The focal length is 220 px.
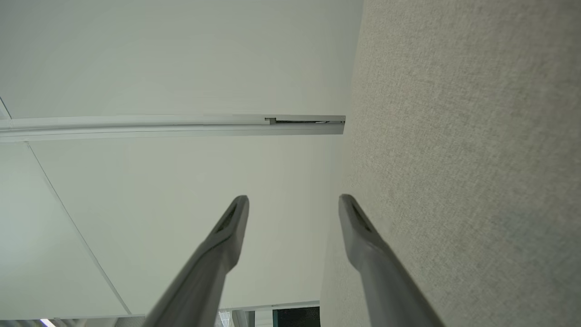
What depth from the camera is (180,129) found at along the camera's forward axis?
667 millimetres

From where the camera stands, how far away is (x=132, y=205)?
77.1 centimetres

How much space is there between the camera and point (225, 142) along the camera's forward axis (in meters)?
0.70

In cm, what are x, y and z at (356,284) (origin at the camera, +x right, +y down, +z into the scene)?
(8.9, 13.7, 29.5)

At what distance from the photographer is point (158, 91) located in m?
0.62

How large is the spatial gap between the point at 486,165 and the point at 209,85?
0.65 meters

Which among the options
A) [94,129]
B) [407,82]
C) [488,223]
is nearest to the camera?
[488,223]

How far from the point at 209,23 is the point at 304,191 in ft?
1.85

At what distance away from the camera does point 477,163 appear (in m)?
0.13

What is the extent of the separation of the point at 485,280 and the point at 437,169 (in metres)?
0.07

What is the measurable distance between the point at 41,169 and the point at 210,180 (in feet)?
1.72

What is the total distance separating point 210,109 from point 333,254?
20.47 inches

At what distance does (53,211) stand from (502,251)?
1.13 m

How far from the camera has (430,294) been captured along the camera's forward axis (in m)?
0.17

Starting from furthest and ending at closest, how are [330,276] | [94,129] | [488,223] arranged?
1. [94,129]
2. [330,276]
3. [488,223]

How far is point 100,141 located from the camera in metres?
0.66

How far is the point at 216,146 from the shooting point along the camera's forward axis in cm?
70.8

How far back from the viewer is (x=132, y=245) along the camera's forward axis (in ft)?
2.79

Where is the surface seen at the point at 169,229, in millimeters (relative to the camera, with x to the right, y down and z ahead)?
(-448, 176, 829)

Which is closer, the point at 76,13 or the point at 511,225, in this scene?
the point at 511,225

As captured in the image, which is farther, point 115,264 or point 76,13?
point 115,264

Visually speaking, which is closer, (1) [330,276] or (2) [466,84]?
(2) [466,84]

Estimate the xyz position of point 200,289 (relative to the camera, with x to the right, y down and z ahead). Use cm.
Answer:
(-2.5, 3.1, 6.3)
